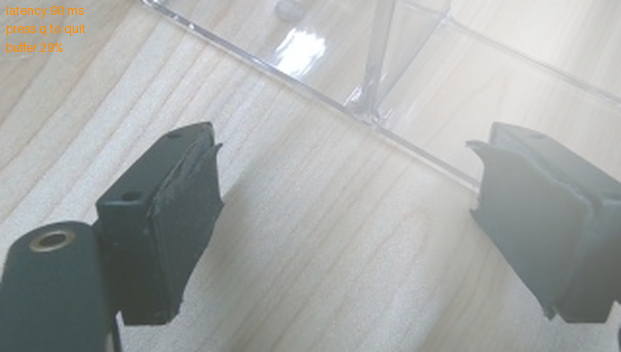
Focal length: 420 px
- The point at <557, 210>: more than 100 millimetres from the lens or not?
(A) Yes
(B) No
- (B) No
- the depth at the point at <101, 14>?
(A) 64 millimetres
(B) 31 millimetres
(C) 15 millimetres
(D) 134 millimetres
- (D) 134 millimetres
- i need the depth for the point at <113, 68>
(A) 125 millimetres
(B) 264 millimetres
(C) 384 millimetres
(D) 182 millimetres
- (A) 125 millimetres
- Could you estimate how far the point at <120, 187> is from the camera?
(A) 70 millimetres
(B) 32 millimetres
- (A) 70 millimetres
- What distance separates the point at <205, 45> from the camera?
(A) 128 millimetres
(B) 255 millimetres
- (A) 128 millimetres
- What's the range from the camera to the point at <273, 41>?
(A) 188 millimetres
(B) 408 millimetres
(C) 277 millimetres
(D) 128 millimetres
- (D) 128 millimetres
